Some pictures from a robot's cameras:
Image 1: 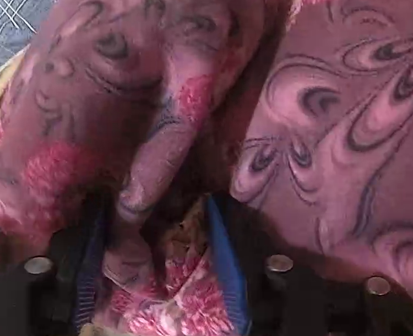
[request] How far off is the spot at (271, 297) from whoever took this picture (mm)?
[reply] Depth: 77 millimetres.
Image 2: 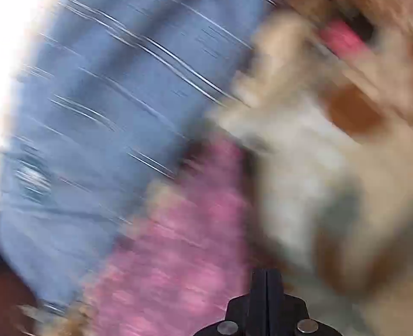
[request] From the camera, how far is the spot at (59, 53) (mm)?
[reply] About 349 millimetres from the camera.
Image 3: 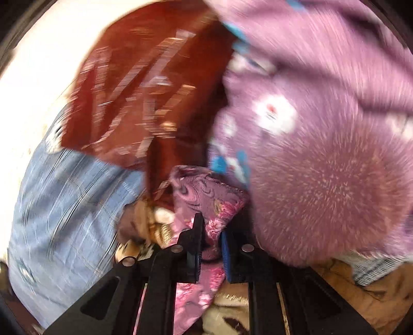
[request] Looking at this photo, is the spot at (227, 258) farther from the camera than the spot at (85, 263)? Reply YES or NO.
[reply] NO
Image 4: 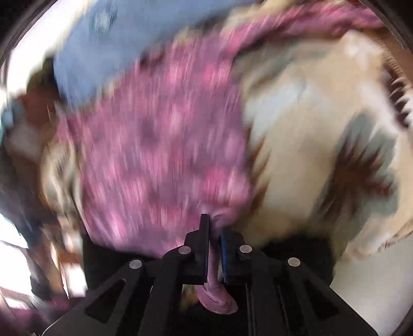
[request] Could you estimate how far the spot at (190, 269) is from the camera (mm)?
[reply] Approximately 68 millimetres.
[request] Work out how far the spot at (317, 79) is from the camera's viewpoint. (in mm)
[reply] Approximately 146 millimetres.
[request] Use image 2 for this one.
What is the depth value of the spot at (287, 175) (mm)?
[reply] It's about 197 millimetres away.
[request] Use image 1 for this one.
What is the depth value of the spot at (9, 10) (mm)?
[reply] It's roughly 364 millimetres from the lens.
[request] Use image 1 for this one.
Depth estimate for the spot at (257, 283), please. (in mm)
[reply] The spot at (257, 283) sits about 79 millimetres away.
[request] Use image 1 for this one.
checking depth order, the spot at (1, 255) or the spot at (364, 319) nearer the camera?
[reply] Looks like the spot at (364, 319).
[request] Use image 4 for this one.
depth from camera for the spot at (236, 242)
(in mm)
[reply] Approximately 86 millimetres.
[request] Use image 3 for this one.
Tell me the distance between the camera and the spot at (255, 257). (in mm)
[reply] That's 67 millimetres.
